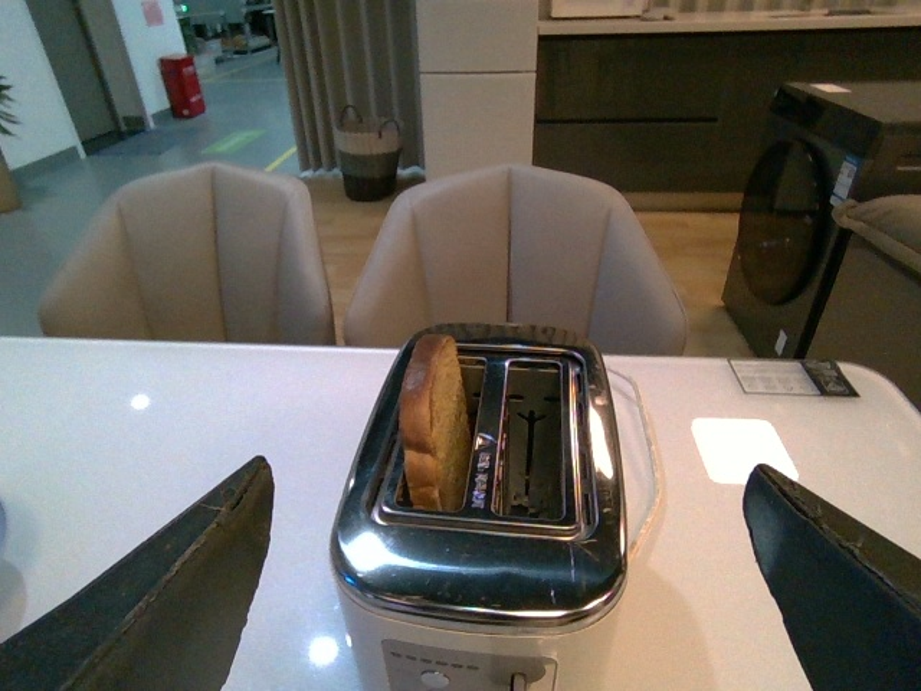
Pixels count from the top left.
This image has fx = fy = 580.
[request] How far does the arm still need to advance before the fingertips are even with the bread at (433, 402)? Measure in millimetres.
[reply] 197 millimetres more.
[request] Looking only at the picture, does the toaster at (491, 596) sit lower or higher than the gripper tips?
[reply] In the picture, the toaster at (491, 596) appears lower than the gripper tips.
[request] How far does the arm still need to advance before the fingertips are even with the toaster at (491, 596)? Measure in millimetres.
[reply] 99 millimetres more.
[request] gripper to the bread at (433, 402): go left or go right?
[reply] Going by the photo, left.
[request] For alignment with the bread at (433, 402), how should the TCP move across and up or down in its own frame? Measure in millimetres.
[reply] Move the gripper 24 millimetres left and 121 millimetres down.
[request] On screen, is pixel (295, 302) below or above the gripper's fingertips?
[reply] Pixel (295, 302) appears above the gripper's fingertips in the picture.
